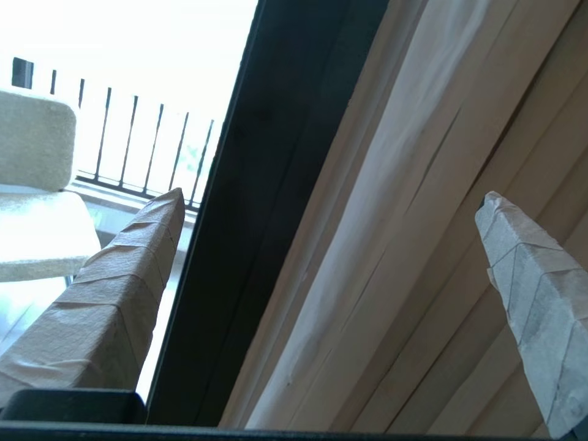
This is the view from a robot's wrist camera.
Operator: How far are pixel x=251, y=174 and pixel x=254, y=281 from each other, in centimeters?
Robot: Estimated: 15.2 cm.
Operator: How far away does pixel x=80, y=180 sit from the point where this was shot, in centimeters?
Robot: About 204.9 cm.
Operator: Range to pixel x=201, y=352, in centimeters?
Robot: About 60.5 cm.
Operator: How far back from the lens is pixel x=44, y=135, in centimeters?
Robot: Estimated at 166.0 cm.
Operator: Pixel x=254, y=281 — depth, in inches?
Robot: Somewhere near 21.8 in.
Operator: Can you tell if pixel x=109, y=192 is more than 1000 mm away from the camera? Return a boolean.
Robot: true
